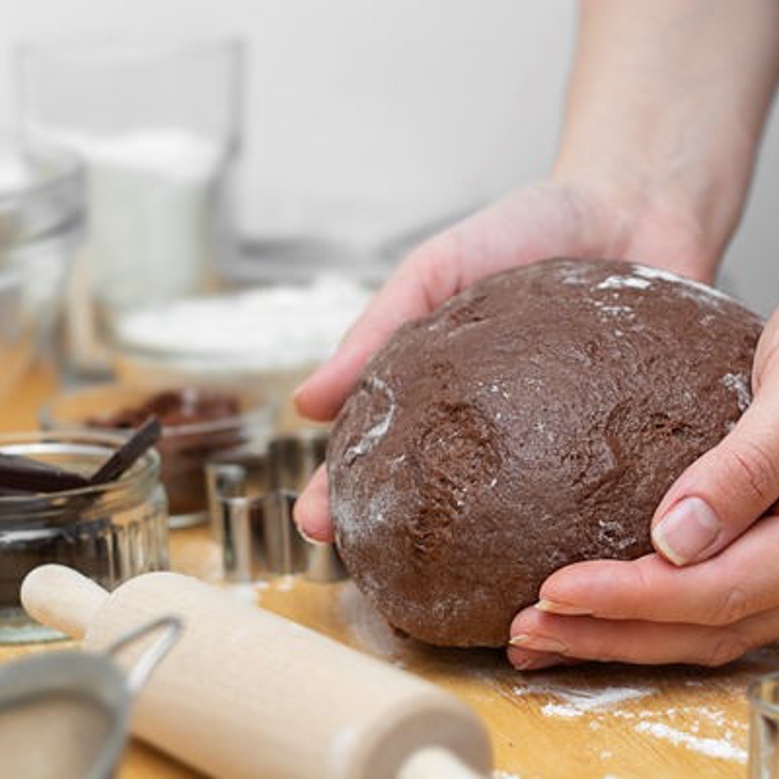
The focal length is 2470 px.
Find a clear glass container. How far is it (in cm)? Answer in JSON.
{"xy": [174, 435], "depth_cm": 89.0}
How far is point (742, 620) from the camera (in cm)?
73.8
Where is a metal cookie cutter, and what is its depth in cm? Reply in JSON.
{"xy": [267, 511], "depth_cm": 82.7}
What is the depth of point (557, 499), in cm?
72.2
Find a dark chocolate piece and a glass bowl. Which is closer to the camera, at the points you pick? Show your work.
Dark chocolate piece: at (127, 452), depth ≈ 80.0 cm
Glass bowl: at (240, 337), depth ≈ 100.2 cm
Comparison: 80.0 < 100.2
Closer: dark chocolate piece
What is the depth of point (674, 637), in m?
0.729
